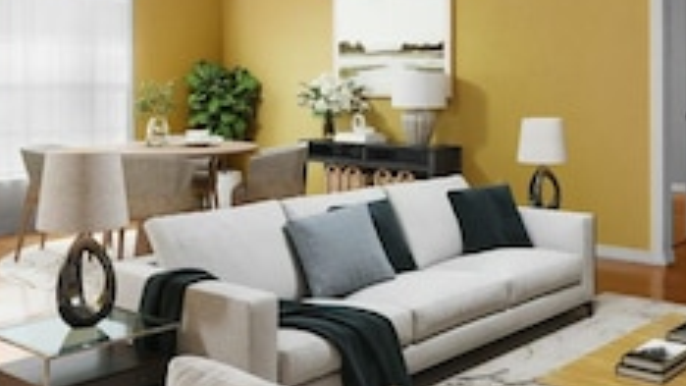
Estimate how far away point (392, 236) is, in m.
4.71
